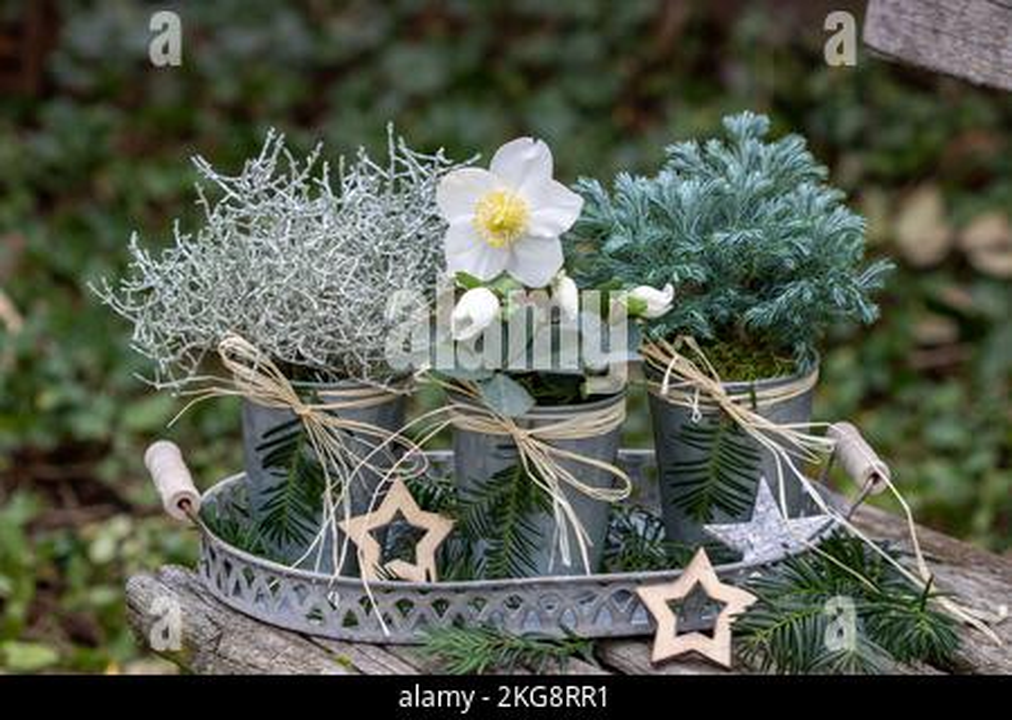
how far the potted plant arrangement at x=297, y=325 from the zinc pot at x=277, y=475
0.09 m

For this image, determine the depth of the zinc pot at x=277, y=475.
1.39 m

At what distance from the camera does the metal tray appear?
1.35 m

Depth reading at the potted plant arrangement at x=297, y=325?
1.35 m

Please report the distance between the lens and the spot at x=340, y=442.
1.37 m

